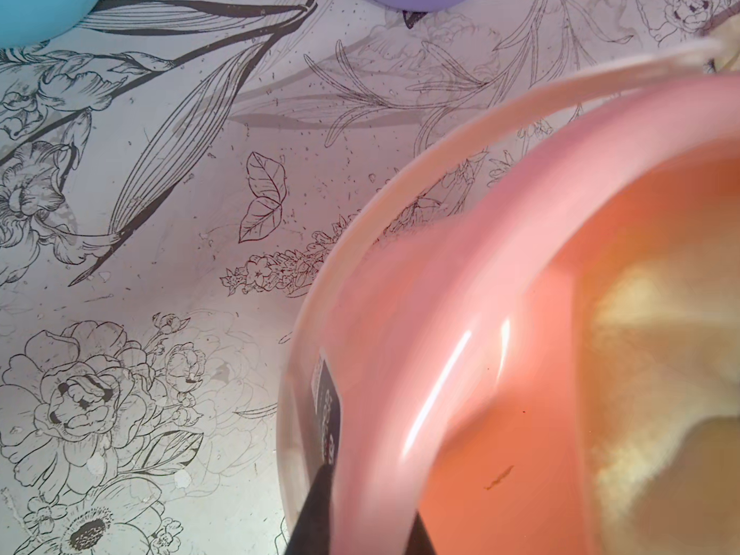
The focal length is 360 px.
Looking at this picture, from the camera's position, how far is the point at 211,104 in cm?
27.1

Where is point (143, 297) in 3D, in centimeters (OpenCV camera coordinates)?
(-16.1, 1.4, 25.0)

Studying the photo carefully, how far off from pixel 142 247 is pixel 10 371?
11.3 centimetres

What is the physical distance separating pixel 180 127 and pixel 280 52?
95 millimetres

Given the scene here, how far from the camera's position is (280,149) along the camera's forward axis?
10.88 inches

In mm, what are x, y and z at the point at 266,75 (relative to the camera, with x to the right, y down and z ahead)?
(-81, -147, 280)

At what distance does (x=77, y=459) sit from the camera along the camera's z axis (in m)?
0.234

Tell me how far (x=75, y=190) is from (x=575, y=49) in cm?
42.3

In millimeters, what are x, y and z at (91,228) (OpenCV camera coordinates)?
(-198, -32, 250)

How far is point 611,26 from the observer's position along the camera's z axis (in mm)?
339

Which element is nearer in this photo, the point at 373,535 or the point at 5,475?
the point at 373,535

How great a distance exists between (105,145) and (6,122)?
67 mm

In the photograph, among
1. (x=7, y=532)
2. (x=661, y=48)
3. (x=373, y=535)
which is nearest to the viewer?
(x=373, y=535)

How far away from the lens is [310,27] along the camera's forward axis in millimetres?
289

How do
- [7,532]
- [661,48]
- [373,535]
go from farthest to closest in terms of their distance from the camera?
[661,48]
[7,532]
[373,535]

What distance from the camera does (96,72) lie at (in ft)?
0.854

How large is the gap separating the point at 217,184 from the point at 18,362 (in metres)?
0.174

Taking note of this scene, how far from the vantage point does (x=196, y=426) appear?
0.248 m

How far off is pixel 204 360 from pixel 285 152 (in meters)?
0.157

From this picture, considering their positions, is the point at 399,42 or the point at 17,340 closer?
the point at 17,340

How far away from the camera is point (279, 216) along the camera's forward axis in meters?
0.272

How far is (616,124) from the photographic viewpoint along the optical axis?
6.8cm
